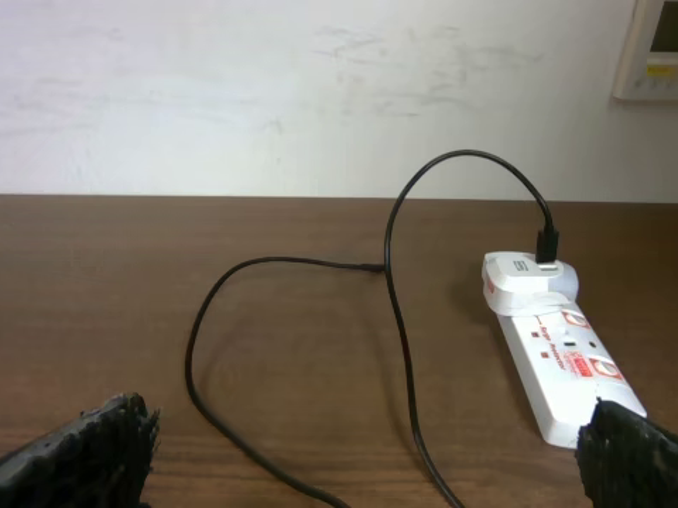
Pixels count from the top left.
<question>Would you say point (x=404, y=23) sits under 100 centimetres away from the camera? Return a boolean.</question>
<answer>true</answer>
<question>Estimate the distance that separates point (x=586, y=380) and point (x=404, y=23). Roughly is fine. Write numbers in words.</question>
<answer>forty-three centimetres</answer>
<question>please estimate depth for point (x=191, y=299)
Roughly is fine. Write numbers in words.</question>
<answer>forty-three centimetres</answer>
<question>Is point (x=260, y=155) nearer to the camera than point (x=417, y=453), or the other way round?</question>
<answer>point (x=417, y=453)</answer>
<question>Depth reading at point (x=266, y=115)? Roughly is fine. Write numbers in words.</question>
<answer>fifty-eight centimetres</answer>
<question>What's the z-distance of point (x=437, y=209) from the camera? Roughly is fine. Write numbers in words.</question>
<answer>sixty centimetres</answer>
